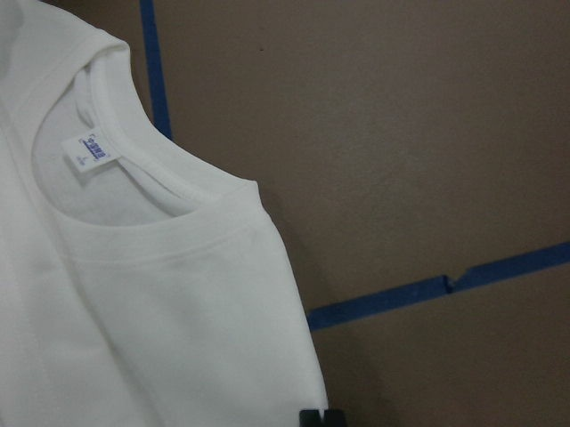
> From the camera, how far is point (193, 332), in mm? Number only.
198
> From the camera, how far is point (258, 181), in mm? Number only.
235
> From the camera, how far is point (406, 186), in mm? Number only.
227
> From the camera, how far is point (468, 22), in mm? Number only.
282
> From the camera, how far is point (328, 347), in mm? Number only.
190
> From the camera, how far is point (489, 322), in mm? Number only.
191
